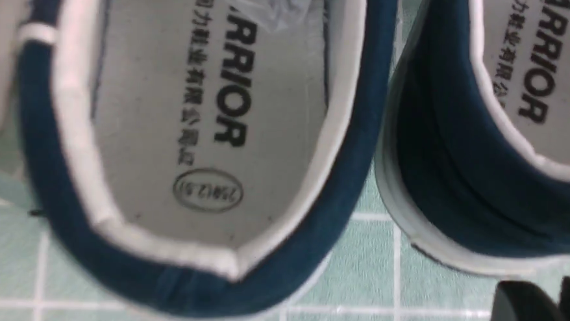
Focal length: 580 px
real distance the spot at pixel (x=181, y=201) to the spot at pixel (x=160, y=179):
8 mm
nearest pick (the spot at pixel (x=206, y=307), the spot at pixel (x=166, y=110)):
The spot at pixel (x=206, y=307)
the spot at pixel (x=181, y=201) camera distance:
151 mm
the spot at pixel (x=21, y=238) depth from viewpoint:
241 mm
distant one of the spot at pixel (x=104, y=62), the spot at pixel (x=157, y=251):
The spot at pixel (x=104, y=62)
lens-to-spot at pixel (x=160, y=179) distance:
152 mm
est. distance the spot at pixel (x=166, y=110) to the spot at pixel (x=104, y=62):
20 mm
